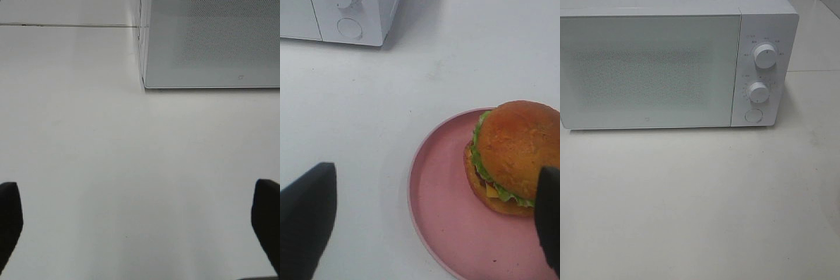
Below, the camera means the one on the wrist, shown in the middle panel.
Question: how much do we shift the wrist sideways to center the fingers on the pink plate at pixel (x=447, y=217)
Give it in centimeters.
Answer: It comes to 1.1 cm right.

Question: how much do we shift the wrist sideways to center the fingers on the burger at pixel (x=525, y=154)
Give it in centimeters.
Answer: It comes to 7.8 cm right.

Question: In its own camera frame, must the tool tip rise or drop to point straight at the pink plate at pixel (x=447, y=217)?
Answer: Down, in its own frame.

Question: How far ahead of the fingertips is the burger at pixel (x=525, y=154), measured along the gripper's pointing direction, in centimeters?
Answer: The burger at pixel (x=525, y=154): 16.9 cm.

